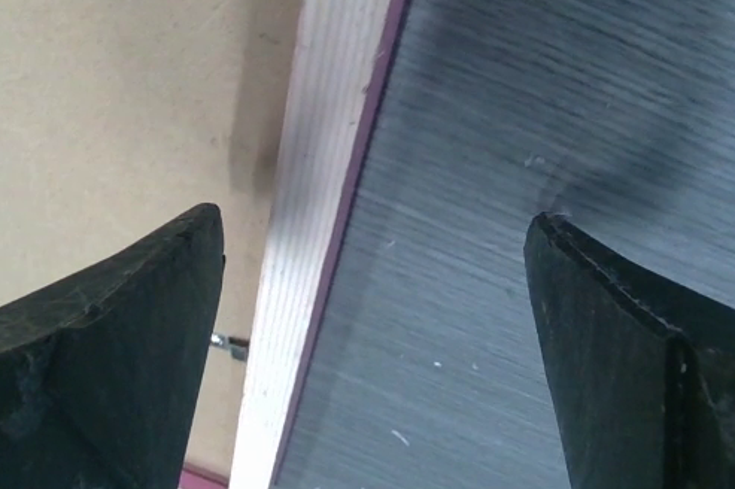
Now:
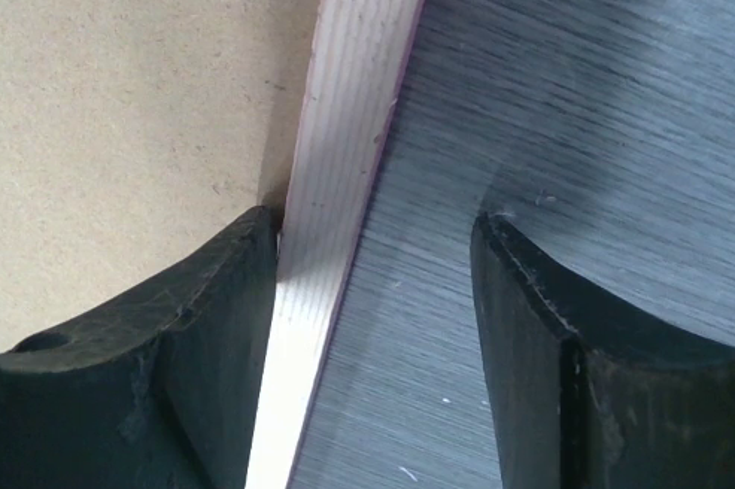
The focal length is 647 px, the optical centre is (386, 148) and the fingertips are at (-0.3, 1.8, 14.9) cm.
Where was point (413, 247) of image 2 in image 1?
[405, 206]
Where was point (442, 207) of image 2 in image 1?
[433, 168]
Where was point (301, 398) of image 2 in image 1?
[297, 352]
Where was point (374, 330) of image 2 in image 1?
[368, 290]
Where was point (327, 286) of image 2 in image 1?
[318, 242]
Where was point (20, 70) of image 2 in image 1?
[28, 21]
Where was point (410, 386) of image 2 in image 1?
[403, 349]
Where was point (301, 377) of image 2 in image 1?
[297, 331]
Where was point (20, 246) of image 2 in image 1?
[28, 198]
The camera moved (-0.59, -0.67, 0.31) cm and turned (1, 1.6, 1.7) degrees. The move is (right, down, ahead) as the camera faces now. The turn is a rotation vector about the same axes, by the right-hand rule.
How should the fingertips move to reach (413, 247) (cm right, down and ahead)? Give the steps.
Match in image 1: (405, 206)
Lens distortion: small
Without the rotation = (405, 206) rotated by (-1, -1.6, -1.7) degrees = (389, 217)
Shift in y = 217 − 247 = -30 px
Pixels from centre = 217 − 148 = 69 px
Depth = (focal length × move down − pixels from centre × move ahead) / shift = (647 × (-0.67) − 69 × 0.31) / (-30) = (-433.49 − 21.39) / (-30) = -454.88 / (-30) = 15.2 cm
Right of the camera = (x − centre x) × depth / focal length = (413 − 386) × 15.2 / 647 = 0.6 cm
Down from the camera = (y − centre y) × depth / focal length = (247 − 148) × 15.2 / 647 = 2.3 cm
From the fingertips = (right, down, depth) − fingertips = (0.6, 2.3, 15.2) − (-0.3, 1.8, 14.9) = (0.9, 0.5, 0.3) cm
If I closed now, would that point be between the fingertips? yes
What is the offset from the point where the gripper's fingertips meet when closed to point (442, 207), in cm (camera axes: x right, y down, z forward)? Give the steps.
Match in image 1: (433, 168)
Lens distortion: small
Without the rotation = (433, 168) rotated by (-1, -1.6, -1.7) degrees = (416, 178)
Shift in y = 178 − 207 = -29 px
Pixels from centre = 178 − 148 = 30 px
Depth = (focal length × move down − pixels from centre × move ahead) / shift = (647 × (-0.67) − 30 × 0.31) / (-29) = (-433.49 − 9.3) / (-29) = -442.79 / (-29) = 15.3 cm
Right of the camera = (x − centre x) × depth / focal length = (442 − 386) × 15.3 / 647 = 1.3 cm
Down from the camera = (y − centre y) × depth / focal length = (207 − 148) × 15.3 / 647 = 1.4 cm
From the fingertips = (right, down, depth) − fingertips = (1.3, 1.4, 15.3) − (-0.3, 1.8, 14.9) = (1.6, -0.4, 0.4) cm
If I closed now, would that point be between the fingertips? yes
